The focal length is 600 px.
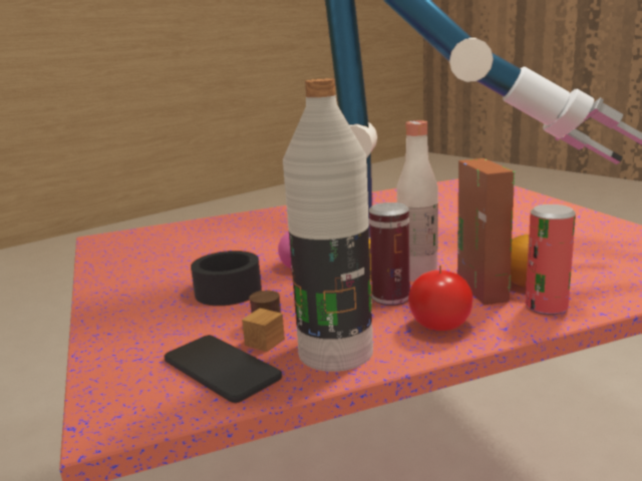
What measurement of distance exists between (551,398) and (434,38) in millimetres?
1225

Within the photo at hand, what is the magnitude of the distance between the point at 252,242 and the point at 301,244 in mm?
499

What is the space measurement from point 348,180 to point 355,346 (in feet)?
0.613

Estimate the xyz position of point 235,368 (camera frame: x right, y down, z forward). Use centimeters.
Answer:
(-9.6, 14.3, 66.8)

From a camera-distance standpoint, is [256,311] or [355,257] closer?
[355,257]

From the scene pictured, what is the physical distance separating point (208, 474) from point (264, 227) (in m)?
0.693

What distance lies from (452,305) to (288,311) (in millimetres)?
233

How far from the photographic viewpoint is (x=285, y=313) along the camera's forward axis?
0.815m

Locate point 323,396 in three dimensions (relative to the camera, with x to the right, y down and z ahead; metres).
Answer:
(0.003, 0.162, 0.620)

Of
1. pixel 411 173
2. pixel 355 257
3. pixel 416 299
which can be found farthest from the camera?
pixel 411 173

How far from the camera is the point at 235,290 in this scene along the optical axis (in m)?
0.845

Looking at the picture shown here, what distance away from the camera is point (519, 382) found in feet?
5.866

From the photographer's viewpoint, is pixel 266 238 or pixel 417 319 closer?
pixel 417 319

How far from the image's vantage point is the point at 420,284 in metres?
0.723

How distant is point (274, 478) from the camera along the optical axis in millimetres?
1458

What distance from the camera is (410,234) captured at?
870 mm

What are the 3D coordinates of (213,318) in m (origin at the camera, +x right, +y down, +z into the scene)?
(-0.147, 0.106, 0.814)

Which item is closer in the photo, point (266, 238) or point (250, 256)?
point (250, 256)

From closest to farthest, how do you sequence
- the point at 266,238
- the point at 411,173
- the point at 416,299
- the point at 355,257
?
the point at 355,257, the point at 416,299, the point at 411,173, the point at 266,238

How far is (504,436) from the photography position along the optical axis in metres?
1.556

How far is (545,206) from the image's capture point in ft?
2.464

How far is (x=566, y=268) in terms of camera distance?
2.428 feet

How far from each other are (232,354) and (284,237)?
0.925 ft
